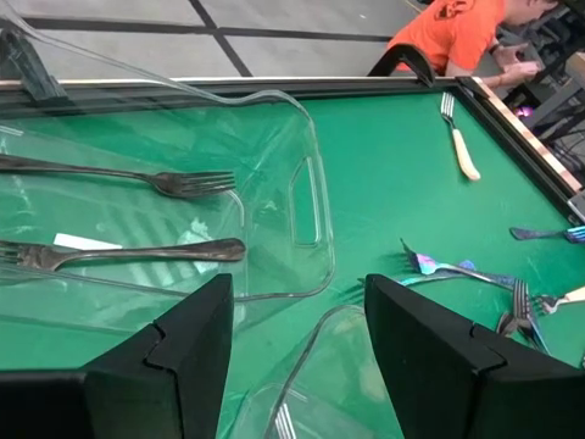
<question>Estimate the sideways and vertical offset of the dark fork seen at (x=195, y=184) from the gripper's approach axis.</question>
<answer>Left: 6.9 cm, then down: 2.9 cm.</answer>
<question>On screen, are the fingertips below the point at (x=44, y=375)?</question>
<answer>No.</answer>
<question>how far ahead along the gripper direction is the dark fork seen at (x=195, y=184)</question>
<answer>About 23.4 cm.</answer>
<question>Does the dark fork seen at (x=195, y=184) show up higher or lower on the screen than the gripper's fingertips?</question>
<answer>Higher.</answer>
